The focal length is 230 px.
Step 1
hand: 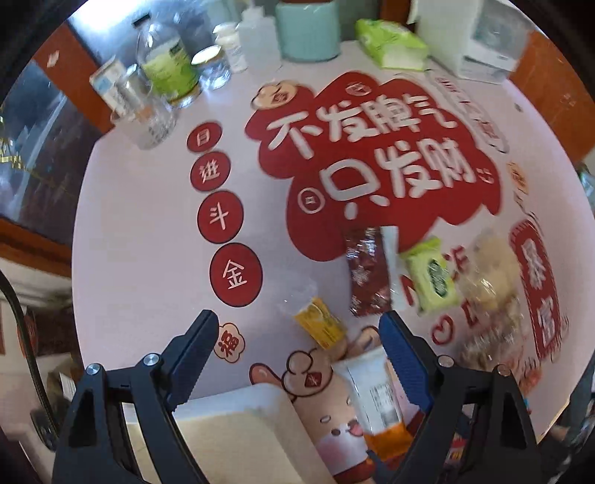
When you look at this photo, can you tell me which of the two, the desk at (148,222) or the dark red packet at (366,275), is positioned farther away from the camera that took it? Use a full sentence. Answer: Between the desk at (148,222) and the dark red packet at (366,275), the object deeper in the scene is the desk.
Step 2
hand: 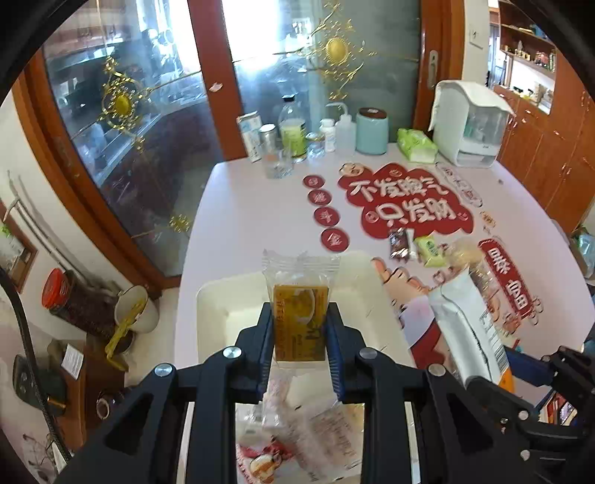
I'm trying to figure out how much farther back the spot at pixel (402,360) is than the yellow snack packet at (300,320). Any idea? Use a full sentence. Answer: Subtracting the depth of the yellow snack packet at (300,320) from that of the spot at pixel (402,360) gives 12.0 centimetres.
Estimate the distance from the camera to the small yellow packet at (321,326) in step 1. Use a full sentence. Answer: The range from the camera to the small yellow packet at (321,326) in step 1 is 18.0 centimetres.
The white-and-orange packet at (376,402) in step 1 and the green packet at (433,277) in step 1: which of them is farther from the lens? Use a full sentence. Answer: Between the white-and-orange packet at (376,402) in step 1 and the green packet at (433,277) in step 1, the object deeper in the scene is the green packet.
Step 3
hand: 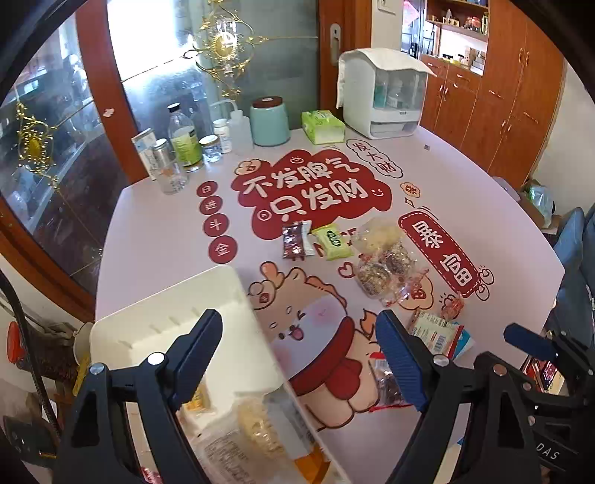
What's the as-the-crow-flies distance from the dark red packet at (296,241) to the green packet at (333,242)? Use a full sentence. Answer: In the real scene, the dark red packet at (296,241) and the green packet at (333,242) are separated by 6.1 centimetres, point to point.
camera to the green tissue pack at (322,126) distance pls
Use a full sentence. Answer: The green tissue pack at (322,126) has a depth from the camera of 56.7 centimetres.
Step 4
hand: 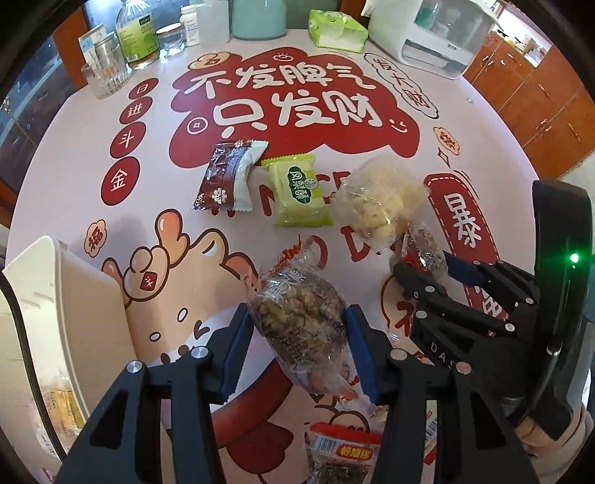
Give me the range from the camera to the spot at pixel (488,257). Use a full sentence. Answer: Looking through the camera, the spot at pixel (488,257) is about 20.6 centimetres away.
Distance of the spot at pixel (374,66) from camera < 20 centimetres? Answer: no
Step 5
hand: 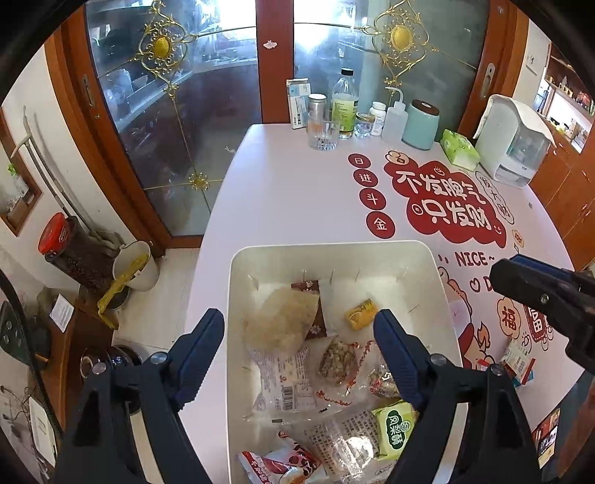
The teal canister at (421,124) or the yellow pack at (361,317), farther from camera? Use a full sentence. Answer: Of the two, the teal canister at (421,124) and the yellow pack at (361,317), the farther is the teal canister.
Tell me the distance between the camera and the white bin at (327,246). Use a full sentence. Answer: The camera sees the white bin at (327,246) at a depth of 26.0 centimetres.
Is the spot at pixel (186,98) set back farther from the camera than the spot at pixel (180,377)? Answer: yes
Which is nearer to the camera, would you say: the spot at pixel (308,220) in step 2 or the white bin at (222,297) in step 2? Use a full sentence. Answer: Comparing the spot at pixel (308,220) in step 2 with the white bin at (222,297) in step 2, the nearer to the camera is the white bin at (222,297) in step 2.
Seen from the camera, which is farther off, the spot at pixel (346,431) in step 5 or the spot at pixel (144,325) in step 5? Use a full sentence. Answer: Of the spot at pixel (346,431) in step 5 and the spot at pixel (144,325) in step 5, the one sitting further away is the spot at pixel (144,325) in step 5.
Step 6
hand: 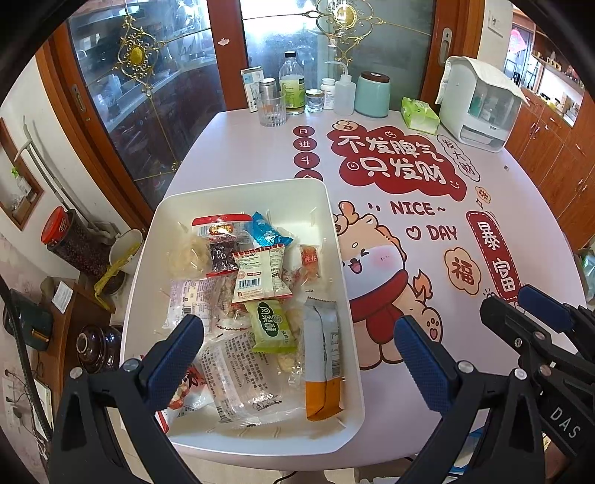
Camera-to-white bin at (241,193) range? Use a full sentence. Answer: Relative to the camera, the white bin at (241,193) sits at a depth of 30.7 centimetres.
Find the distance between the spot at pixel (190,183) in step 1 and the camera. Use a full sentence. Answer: The spot at pixel (190,183) in step 1 sits 25.1 centimetres from the camera.
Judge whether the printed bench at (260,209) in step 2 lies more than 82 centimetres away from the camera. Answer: no
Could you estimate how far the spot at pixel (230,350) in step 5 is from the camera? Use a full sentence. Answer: The spot at pixel (230,350) in step 5 has a depth from the camera of 20.0 centimetres.
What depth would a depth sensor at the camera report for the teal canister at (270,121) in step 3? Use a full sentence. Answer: The distance from the camera to the teal canister at (270,121) in step 3 is 54.6 centimetres.
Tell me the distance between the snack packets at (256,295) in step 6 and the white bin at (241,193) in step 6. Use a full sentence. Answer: The vector from the snack packets at (256,295) in step 6 to the white bin at (241,193) in step 6 has a length of 14.6 centimetres.
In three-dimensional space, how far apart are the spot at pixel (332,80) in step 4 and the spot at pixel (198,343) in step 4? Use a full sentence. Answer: The distance separating the spot at pixel (332,80) in step 4 and the spot at pixel (198,343) in step 4 is roughly 36.3 centimetres.
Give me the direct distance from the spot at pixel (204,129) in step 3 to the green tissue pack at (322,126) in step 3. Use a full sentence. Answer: The straight-line distance between the spot at pixel (204,129) in step 3 and the green tissue pack at (322,126) in step 3 is 34.9 centimetres.
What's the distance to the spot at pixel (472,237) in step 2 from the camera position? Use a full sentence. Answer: The camera is separated from the spot at pixel (472,237) in step 2 by 40.9 centimetres.
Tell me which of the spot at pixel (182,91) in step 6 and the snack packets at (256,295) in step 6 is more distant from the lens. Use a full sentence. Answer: Of the spot at pixel (182,91) in step 6 and the snack packets at (256,295) in step 6, the one sitting further away is the spot at pixel (182,91) in step 6.
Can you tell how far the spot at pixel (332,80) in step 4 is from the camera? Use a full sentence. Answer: The camera is separated from the spot at pixel (332,80) in step 4 by 26.4 centimetres.
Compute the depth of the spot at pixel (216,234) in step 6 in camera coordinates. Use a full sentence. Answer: The depth of the spot at pixel (216,234) in step 6 is 29.0 centimetres.
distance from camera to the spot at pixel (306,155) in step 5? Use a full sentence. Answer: The z-distance from the camera to the spot at pixel (306,155) in step 5 is 50.5 centimetres.
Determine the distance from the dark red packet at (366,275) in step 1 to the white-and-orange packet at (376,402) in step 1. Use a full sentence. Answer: The real-world distance between the dark red packet at (366,275) in step 1 and the white-and-orange packet at (376,402) in step 1 is approximately 11.4 centimetres.
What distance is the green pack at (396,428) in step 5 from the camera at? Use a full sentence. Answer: Judging by eye, the green pack at (396,428) in step 5 is 16.0 centimetres from the camera.
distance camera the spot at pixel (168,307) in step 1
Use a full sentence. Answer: Relative to the camera, the spot at pixel (168,307) in step 1 sits at a depth of 21.5 centimetres.
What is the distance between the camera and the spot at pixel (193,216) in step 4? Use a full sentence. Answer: The z-distance from the camera to the spot at pixel (193,216) in step 4 is 18.0 centimetres.
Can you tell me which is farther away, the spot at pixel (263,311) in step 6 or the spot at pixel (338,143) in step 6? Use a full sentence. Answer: Seen from the camera, of the spot at pixel (263,311) in step 6 and the spot at pixel (338,143) in step 6 the further one is the spot at pixel (338,143) in step 6.
